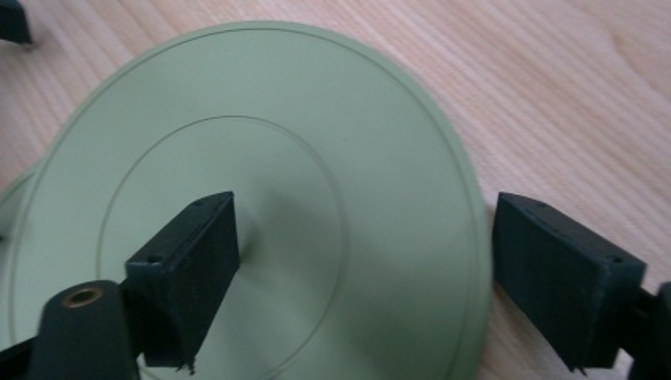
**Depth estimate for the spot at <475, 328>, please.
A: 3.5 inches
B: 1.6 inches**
A

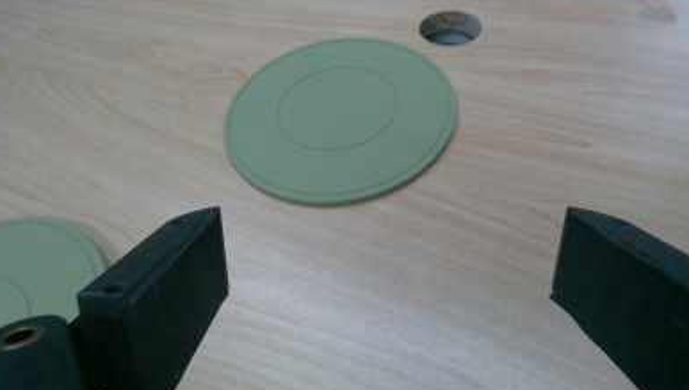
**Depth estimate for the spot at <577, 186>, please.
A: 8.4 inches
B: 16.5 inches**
A

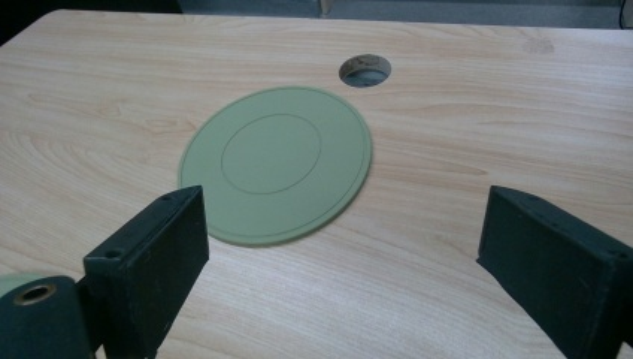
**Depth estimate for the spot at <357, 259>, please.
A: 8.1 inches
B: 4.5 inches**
A

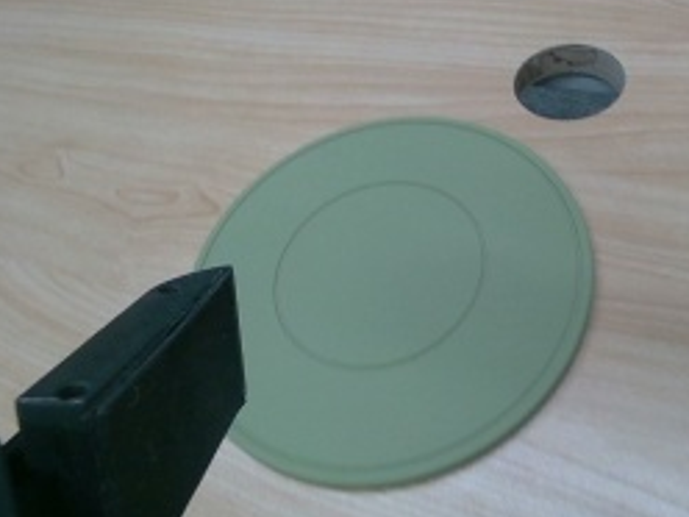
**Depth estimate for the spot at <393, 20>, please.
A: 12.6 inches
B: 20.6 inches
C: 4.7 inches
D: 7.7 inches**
A

